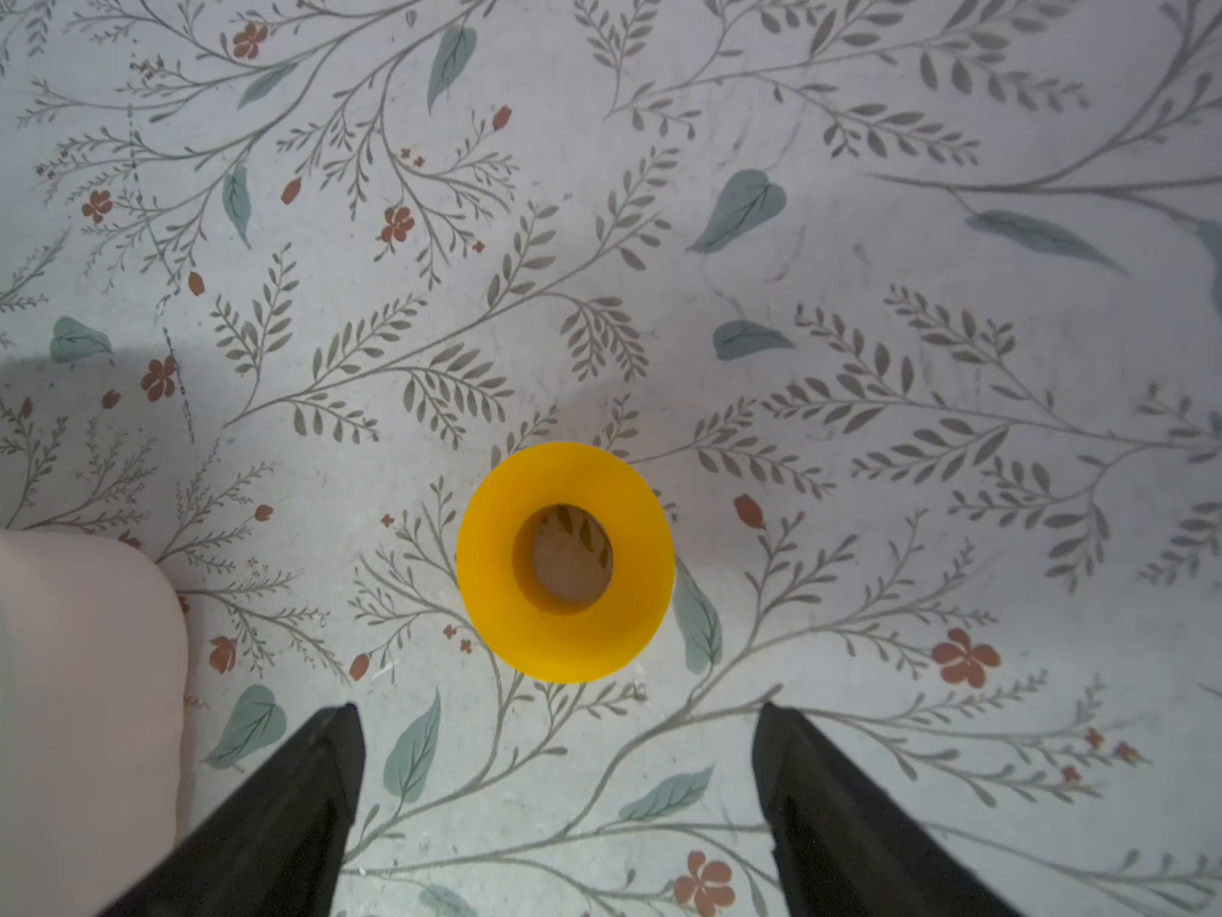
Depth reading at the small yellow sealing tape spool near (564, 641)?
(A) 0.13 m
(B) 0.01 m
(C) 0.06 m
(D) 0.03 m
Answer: (A)
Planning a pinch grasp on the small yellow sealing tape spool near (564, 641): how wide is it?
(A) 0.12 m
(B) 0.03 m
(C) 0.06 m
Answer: (C)
